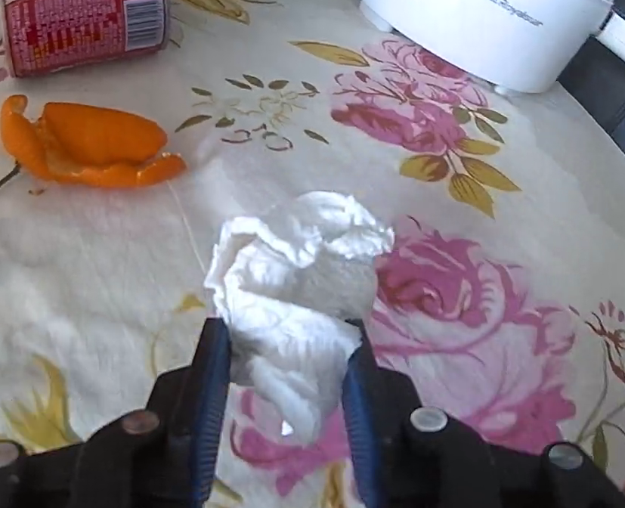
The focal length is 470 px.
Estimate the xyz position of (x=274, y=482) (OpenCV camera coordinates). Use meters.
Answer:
(-0.012, 0.078, 0.144)

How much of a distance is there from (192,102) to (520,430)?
219 mm

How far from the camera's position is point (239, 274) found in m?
0.11

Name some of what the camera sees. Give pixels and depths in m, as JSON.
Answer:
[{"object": "crumpled white tissue", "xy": [303, 272], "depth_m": 0.112}, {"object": "orange peel", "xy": [91, 147], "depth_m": 0.170}]

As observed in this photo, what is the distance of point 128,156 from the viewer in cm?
17.9

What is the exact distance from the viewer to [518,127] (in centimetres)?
31.7

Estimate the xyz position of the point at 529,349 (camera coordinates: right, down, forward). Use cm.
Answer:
(10.4, 4.7, 20.3)

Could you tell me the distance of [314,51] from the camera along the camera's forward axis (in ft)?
0.92

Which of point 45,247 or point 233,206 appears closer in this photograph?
point 45,247

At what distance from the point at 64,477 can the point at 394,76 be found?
29.4 cm

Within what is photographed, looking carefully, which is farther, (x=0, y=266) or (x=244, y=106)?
(x=244, y=106)

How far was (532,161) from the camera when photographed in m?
0.30

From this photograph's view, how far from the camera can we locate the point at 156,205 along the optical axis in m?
0.18

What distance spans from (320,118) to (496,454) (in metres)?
0.20

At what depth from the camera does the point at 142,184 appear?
0.586 feet

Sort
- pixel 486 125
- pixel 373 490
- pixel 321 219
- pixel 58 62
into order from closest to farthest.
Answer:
pixel 373 490 → pixel 321 219 → pixel 58 62 → pixel 486 125

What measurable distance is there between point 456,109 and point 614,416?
22.1cm

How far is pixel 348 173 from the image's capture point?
0.23 m
